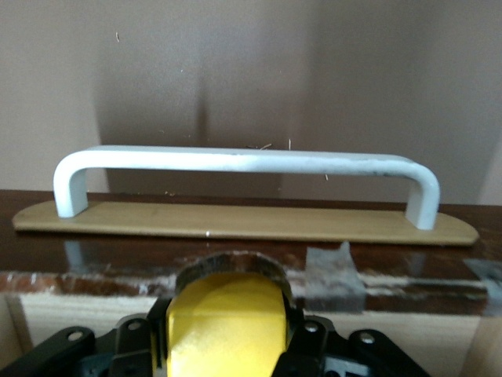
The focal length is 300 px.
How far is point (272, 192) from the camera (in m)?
0.296
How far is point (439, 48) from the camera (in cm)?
24.0
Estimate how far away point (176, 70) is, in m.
0.254
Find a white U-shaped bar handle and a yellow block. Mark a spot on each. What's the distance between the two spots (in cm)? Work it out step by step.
White U-shaped bar handle: at (70, 190), depth ≈ 13.3 cm
Yellow block: at (227, 318), depth ≈ 11.8 cm
Difference across the image ≈ 8.6 cm
Depth difference = 13.3 - 11.8 = 1.5 cm
Distance = √(difference across the image² + depth difference²) = √(8.6² + 1.5²) = 8.7 cm
